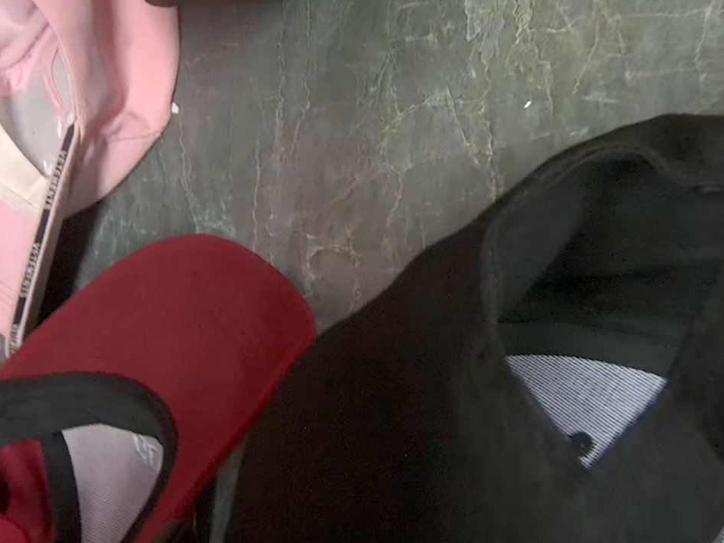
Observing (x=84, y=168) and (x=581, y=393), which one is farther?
(x=84, y=168)

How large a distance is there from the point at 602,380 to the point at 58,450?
0.27 metres

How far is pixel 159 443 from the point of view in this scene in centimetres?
26.9

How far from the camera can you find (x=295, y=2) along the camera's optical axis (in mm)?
261

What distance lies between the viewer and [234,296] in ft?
0.82

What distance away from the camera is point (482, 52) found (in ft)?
0.68

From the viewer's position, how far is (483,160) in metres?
0.20

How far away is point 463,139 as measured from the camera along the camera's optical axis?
20.9 cm

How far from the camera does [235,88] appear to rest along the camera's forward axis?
0.911 ft

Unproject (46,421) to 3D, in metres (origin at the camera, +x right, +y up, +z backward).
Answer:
(-0.153, -0.069, -0.277)

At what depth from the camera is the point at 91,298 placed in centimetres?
27.3

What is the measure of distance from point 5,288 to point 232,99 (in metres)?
0.19

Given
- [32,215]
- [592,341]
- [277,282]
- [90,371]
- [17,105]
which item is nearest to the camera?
[592,341]

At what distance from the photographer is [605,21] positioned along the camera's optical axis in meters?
0.18

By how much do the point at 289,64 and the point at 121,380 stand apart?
165mm

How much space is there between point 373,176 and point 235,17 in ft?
0.41

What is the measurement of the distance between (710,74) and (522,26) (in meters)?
0.07

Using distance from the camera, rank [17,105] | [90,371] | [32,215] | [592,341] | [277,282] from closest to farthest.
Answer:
[592,341], [277,282], [90,371], [32,215], [17,105]

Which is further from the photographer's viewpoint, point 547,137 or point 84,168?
point 84,168

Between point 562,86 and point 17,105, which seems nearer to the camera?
point 562,86

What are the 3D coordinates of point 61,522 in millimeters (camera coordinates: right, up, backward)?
(-155, -123, -294)

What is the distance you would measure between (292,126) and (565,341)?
0.16 metres

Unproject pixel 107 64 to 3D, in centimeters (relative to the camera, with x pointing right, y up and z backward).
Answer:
(-12.0, 9.4, -25.9)
